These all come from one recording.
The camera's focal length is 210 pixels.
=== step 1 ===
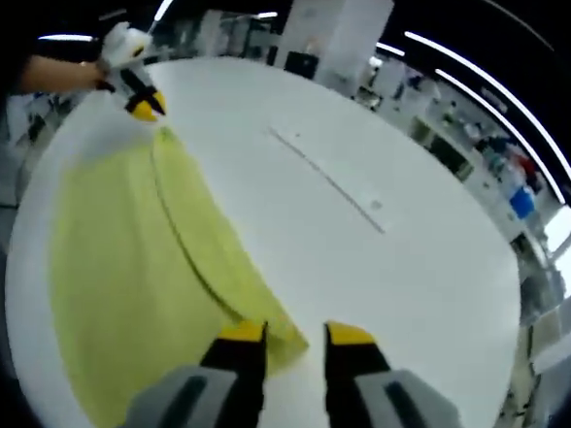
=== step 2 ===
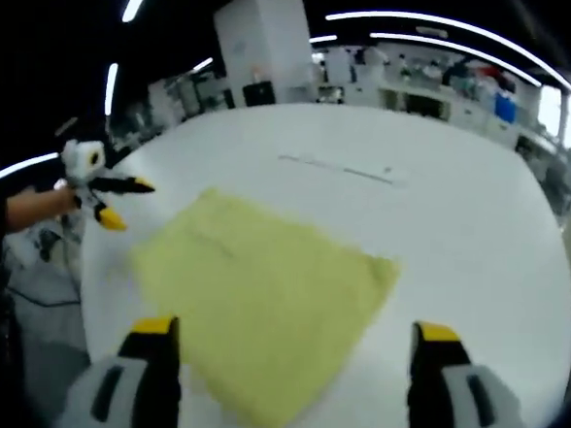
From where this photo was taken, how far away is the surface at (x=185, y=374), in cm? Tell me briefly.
Looks like 14.2 cm.
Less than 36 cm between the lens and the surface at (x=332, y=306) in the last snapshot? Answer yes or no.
yes
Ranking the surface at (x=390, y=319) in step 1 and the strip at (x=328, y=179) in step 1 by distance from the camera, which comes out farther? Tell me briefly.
The strip at (x=328, y=179) in step 1 is more distant.
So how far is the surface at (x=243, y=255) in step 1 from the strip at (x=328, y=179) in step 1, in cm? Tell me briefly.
Roughly 18.8 cm in a straight line.
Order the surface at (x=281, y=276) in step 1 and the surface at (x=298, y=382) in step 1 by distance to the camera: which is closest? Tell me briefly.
I'd say the surface at (x=298, y=382) in step 1.
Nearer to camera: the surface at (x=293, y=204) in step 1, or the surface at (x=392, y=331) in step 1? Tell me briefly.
The surface at (x=392, y=331) in step 1 is nearer.
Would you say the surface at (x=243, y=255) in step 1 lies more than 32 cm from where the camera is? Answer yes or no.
no
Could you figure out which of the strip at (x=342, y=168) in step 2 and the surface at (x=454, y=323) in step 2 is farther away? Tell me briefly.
The strip at (x=342, y=168) in step 2, it's more distant.
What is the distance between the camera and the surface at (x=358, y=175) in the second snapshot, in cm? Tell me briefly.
The camera is 36.0 cm from the surface at (x=358, y=175) in the second snapshot.
